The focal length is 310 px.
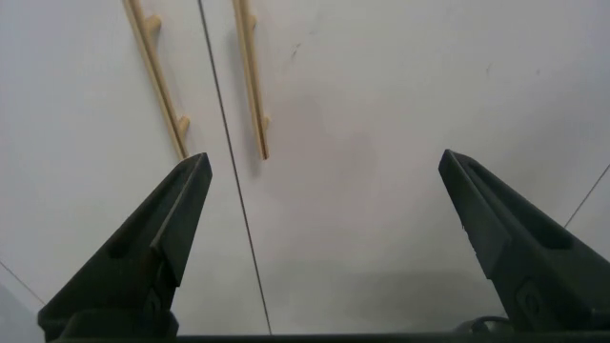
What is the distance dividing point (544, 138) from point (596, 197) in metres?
0.129

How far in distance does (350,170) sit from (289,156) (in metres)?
0.067

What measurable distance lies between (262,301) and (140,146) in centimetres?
33.9

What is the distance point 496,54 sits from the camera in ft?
0.820

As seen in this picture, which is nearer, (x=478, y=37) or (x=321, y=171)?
(x=478, y=37)

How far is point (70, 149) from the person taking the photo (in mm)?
324

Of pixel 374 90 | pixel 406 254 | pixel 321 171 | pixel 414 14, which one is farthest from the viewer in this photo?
pixel 406 254

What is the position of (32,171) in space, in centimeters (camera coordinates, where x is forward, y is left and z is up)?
(34.5, 30.6, 0.5)

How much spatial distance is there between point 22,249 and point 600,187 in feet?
2.465

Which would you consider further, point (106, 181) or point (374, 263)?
point (374, 263)

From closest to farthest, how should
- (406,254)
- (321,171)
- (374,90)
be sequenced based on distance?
(374,90), (321,171), (406,254)

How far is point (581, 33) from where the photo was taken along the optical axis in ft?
0.781

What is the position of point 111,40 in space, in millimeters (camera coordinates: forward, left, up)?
(249, 157, 110)

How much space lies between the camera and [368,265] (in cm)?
45.1

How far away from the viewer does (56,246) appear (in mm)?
434

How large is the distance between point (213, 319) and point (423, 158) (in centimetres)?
48.3

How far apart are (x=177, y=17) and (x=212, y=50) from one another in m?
0.034

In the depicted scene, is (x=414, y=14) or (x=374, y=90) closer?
(x=414, y=14)

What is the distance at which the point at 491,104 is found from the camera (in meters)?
0.279

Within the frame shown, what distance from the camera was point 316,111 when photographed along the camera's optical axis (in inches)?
11.36

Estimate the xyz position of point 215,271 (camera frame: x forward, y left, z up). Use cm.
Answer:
(47.0, 13.3, -14.5)

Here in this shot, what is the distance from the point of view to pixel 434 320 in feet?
1.846

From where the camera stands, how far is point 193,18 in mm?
237
